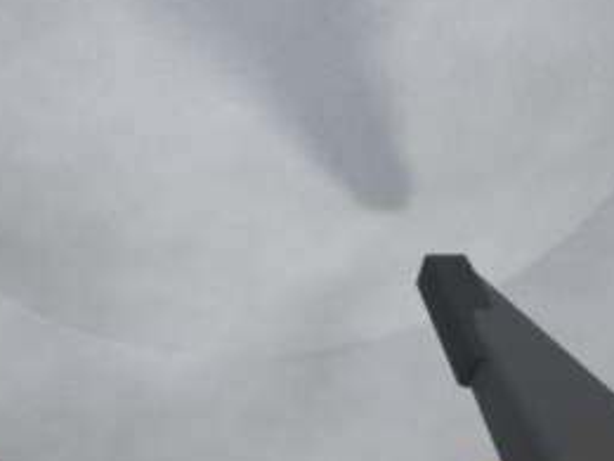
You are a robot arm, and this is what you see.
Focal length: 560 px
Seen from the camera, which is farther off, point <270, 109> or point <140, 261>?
Point <140, 261>
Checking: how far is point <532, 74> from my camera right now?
0.099 m
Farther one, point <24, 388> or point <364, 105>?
Point <24, 388>
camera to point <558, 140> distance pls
0.112 m
